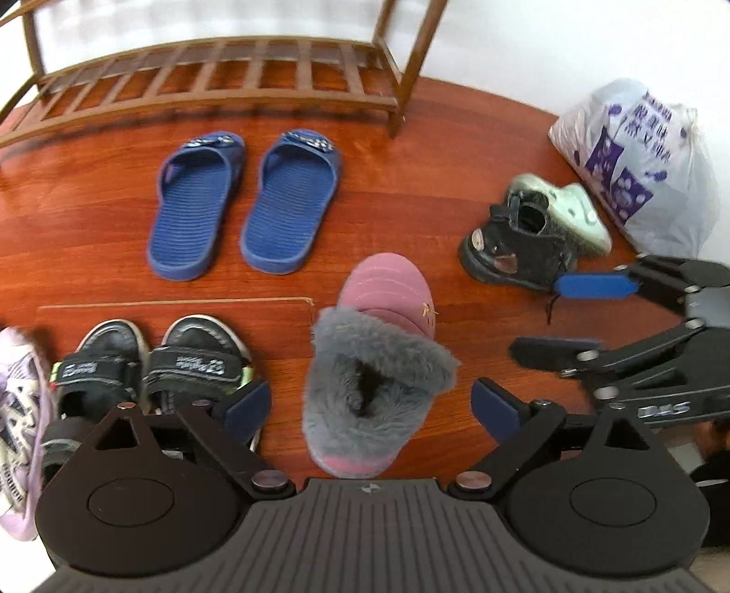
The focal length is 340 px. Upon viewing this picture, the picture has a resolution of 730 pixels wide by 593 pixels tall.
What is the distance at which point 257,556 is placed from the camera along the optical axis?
1.55 inches

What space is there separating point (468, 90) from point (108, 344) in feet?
2.373

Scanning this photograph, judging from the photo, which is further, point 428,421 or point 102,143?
point 102,143

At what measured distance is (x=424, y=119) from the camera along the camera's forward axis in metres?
0.493

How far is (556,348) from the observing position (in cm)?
14.8

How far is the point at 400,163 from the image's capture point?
42.3 cm

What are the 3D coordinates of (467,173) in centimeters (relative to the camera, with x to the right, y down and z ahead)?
(14.1, -17.1, 44.6)

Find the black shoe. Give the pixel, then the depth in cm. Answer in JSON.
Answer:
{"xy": [514, 245], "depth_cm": 30.5}

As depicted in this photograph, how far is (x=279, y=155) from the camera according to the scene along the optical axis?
0.359m

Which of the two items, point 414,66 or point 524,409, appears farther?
point 414,66

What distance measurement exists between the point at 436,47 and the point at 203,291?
586mm

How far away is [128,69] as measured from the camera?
0.358 meters

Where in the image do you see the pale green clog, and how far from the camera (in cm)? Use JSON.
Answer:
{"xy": [573, 213], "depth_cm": 35.4}

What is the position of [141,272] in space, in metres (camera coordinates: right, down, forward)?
(-0.212, -0.023, 0.279)

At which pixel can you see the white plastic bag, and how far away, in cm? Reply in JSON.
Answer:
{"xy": [643, 158], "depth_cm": 35.6}

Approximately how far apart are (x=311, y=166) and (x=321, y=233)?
8.3 centimetres

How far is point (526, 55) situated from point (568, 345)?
27.01 inches

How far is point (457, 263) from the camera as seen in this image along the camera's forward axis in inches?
14.34

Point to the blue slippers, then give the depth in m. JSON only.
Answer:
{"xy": [286, 208], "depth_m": 0.330}

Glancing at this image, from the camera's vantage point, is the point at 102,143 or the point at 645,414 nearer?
the point at 645,414

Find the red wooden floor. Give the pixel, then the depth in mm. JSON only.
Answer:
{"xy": [412, 135], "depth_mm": 462}

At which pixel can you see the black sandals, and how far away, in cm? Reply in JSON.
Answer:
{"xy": [150, 365], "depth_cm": 19.9}

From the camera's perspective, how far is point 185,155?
11.70 inches
